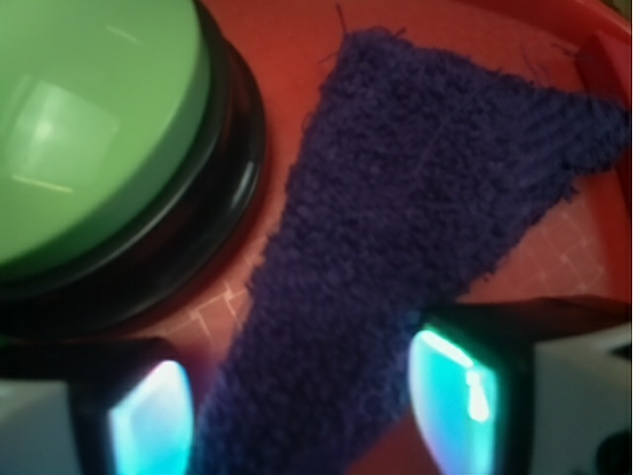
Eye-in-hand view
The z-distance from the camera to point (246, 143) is 2.8 inches.
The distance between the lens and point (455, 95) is 3.0 inches.
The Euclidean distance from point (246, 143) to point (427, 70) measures 1.9 inches.
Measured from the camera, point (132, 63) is 2.1 inches away.
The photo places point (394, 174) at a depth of 2.8 inches.
